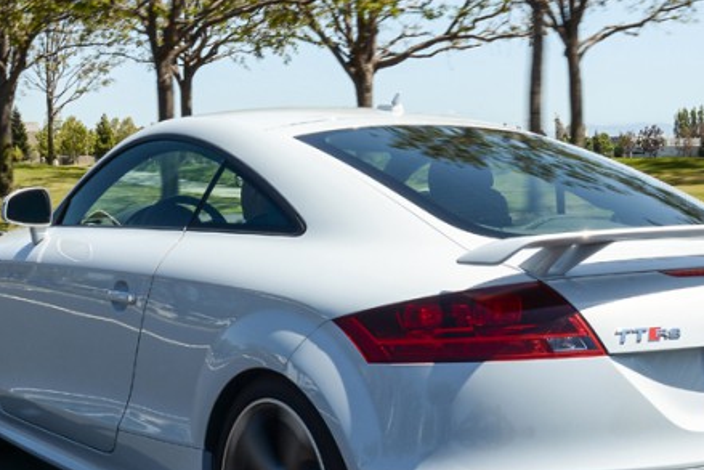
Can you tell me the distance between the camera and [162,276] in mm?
4351

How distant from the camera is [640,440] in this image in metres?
3.27

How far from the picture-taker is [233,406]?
12.8 ft

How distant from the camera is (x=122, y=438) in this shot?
448 cm

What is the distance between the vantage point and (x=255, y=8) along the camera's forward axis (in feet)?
98.4

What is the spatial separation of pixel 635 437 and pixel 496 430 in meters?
0.34

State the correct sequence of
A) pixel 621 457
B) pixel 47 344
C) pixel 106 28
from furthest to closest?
pixel 106 28 > pixel 47 344 > pixel 621 457

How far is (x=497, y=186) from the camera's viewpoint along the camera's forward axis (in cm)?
411

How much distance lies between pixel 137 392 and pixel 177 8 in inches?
969

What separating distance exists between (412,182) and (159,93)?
26.7 meters

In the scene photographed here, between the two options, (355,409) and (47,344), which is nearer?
(355,409)

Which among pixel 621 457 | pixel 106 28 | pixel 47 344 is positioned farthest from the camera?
pixel 106 28

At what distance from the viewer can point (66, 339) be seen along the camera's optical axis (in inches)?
195

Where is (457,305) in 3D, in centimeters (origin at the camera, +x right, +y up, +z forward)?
(26, -17, 334)

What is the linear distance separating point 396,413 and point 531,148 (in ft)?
5.33

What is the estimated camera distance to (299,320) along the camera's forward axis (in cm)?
363

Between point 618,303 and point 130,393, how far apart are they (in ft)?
5.88

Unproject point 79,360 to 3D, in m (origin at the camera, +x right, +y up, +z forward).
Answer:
(-0.98, -0.45, 4.84)

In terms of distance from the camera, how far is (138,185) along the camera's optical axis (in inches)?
197

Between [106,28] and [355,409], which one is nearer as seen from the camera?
[355,409]

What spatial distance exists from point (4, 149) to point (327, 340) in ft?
102

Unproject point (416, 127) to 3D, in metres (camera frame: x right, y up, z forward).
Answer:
(0.21, 0.36, 4.57)
